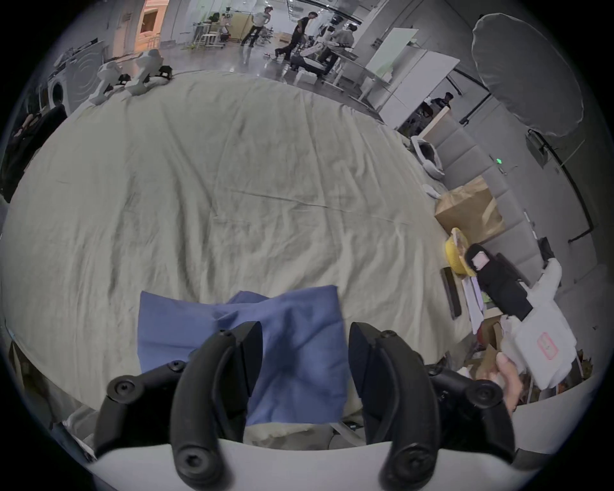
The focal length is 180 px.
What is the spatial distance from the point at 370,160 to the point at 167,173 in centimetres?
55.9

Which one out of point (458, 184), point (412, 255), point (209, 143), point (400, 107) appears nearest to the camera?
point (209, 143)

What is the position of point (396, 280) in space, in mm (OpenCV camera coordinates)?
(186, 71, 347)

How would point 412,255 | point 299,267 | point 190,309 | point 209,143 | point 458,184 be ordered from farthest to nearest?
point 458,184
point 412,255
point 209,143
point 299,267
point 190,309

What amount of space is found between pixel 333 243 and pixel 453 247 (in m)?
0.464

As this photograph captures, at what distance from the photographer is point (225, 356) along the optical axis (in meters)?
0.066

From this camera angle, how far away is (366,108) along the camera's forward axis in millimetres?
2829

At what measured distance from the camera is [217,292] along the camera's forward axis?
0.682 ft

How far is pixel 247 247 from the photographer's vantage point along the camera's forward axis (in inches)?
9.84

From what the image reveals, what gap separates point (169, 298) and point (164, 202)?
0.149 metres

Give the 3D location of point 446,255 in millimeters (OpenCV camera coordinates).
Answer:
(482, 31, 508)

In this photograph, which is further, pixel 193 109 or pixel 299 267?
pixel 193 109

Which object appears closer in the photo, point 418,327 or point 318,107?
point 418,327

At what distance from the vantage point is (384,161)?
583 mm

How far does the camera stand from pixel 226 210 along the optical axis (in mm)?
261

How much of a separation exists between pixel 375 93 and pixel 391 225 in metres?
4.171

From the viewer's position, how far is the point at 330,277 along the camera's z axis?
0.935 feet

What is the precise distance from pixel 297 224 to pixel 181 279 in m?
0.198

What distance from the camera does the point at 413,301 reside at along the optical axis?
34.4 cm

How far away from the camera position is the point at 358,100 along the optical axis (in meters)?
2.817

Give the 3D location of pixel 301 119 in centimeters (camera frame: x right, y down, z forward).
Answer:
(-1.9, -40.2, 48.7)

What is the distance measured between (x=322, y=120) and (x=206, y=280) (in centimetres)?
61.7

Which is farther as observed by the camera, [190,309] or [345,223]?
[345,223]
